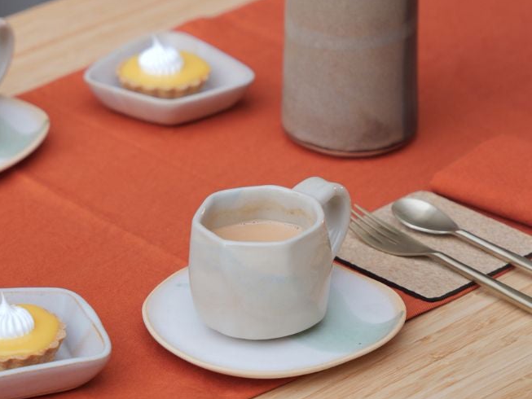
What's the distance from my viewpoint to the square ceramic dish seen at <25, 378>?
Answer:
1.464m or so.
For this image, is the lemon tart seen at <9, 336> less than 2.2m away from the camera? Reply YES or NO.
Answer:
YES
